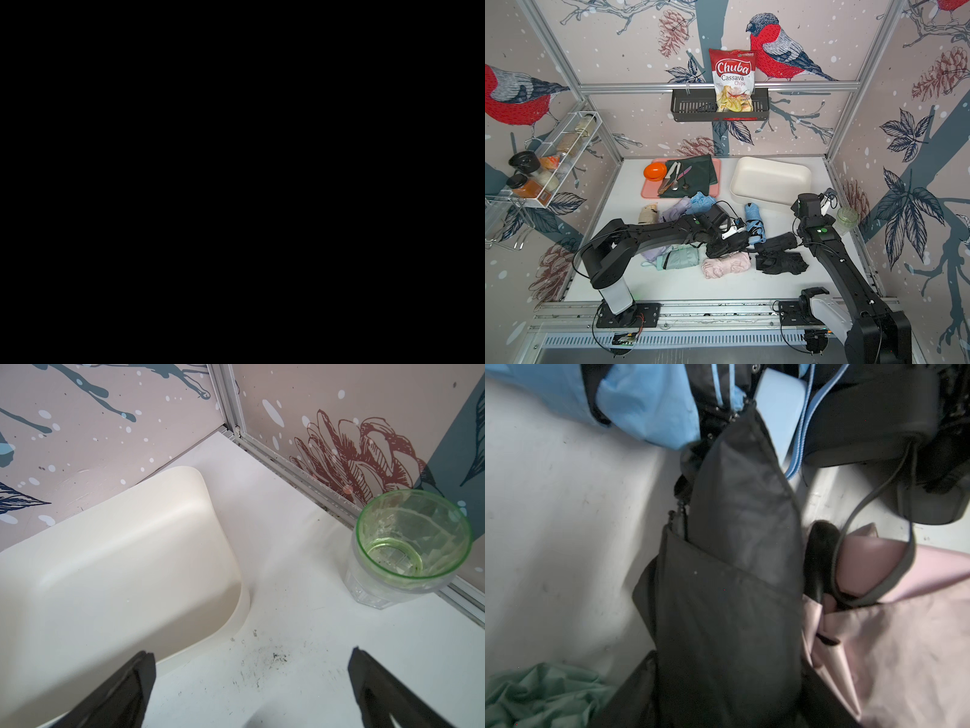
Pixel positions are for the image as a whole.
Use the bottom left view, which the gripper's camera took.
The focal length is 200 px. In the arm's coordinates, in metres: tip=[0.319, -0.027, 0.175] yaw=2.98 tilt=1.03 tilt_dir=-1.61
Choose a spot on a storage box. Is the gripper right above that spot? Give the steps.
Storage box: pixel (99, 569)
Spot straight below the gripper: (278, 671)
Offset right in the picture ≈ -0.300 m
Offset up in the picture ≈ 0.143 m
Picture right, in the arm's axes = (cos(yaw), sin(yaw)) = (cos(2.98), sin(2.98)) = (-0.987, 0.161)
Picture up, in the arm's axes = (-sin(yaw), cos(yaw)) = (-0.161, -0.987)
Move = offset right × picture right + offset up × picture up = -0.300 × (-0.987, 0.161) + 0.143 × (-0.161, -0.987) = (0.273, -0.189) m
New position = tip + move = (0.319, -0.027) + (0.273, -0.189) = (0.592, -0.216) m
Length of the move = √(0.273² + (-0.189)²) = 0.332 m
Lined up (within 0.02 m)? 0.332 ≥ 0.02, so no
